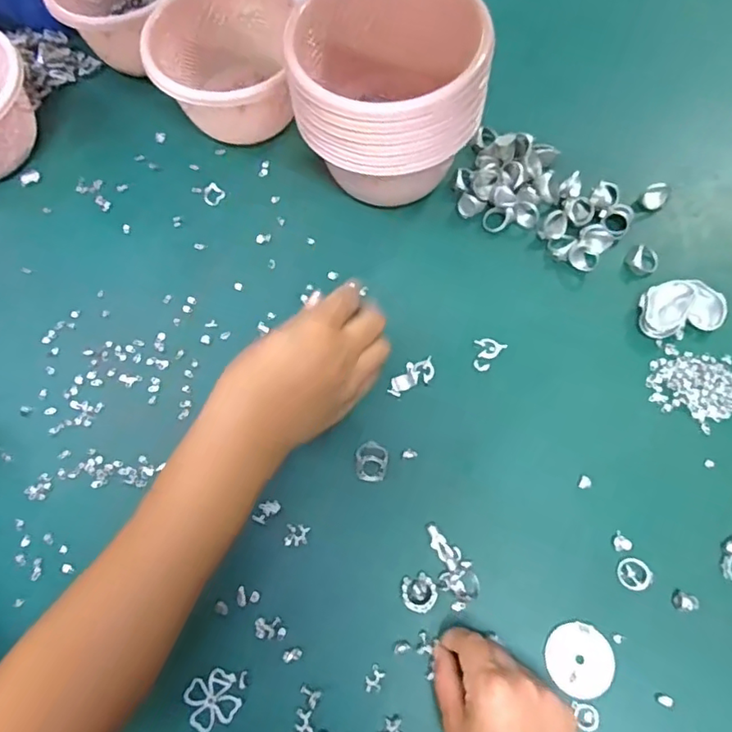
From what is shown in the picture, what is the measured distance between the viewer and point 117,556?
31.4cm

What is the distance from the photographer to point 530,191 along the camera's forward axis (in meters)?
0.497

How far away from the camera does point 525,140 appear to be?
1.678 ft

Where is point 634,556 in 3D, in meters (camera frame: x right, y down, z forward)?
(0.185, 0.131, 0.395)

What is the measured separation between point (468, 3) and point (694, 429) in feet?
1.168

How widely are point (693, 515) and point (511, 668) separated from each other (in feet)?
0.592

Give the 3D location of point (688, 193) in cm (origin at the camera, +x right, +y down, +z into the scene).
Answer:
(29.1, -15.7, 51.0)

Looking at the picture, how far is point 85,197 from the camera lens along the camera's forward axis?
0.541 meters

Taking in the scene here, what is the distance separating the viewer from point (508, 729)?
0.305 meters

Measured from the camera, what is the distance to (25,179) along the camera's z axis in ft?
1.804

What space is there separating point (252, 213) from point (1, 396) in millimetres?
267

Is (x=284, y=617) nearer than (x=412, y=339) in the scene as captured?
Yes

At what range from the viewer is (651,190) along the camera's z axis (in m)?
0.493

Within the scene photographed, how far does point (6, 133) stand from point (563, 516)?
1.915 feet

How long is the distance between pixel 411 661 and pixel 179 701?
0.157 meters

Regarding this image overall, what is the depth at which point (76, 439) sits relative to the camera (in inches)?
17.85

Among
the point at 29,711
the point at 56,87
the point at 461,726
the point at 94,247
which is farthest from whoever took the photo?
the point at 56,87

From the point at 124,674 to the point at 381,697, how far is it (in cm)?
16.3

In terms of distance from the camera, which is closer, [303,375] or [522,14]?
[303,375]

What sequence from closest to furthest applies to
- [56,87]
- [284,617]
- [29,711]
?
[29,711]
[284,617]
[56,87]

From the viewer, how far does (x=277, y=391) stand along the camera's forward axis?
13.36 inches

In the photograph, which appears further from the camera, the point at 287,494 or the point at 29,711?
the point at 287,494

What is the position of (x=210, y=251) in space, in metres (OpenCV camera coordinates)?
(-0.142, -0.105, 0.513)
